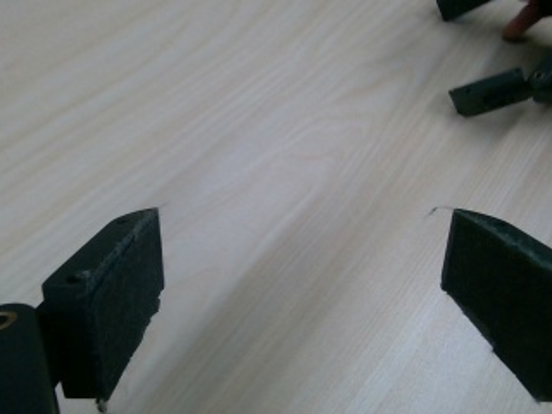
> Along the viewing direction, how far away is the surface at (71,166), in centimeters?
20.4 cm.
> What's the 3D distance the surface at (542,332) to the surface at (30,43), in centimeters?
29.7 cm
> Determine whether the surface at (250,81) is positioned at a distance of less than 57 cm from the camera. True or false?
True.
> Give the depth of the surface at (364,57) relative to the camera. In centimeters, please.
Maybe 26.8 cm.
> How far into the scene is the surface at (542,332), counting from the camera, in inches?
Its depth is about 2.7 in.
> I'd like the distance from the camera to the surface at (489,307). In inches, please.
The surface at (489,307) sits about 3.2 in away.
